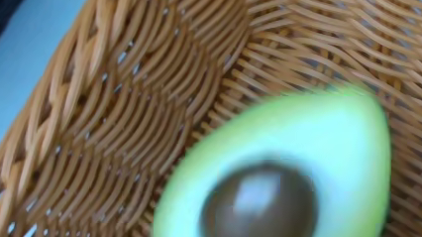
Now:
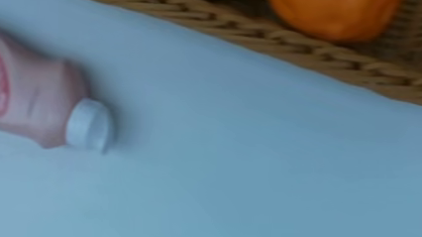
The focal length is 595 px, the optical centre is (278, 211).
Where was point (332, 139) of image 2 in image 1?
out of view
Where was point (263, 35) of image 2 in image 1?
out of view
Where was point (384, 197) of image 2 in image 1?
out of view
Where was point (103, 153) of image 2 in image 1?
out of view
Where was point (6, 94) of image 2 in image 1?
out of view
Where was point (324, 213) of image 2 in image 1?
out of view
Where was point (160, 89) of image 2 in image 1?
out of view
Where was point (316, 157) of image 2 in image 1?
out of view
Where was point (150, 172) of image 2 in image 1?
out of view
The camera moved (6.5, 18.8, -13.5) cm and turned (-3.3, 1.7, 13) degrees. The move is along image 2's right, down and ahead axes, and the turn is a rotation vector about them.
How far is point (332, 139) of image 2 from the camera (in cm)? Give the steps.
In image 1: out of view, so can't triangulate
Depth by eye ≈ 36.3 cm
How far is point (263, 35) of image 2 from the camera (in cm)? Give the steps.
In image 1: out of view, so can't triangulate
Depth by eye ≈ 29.4 cm
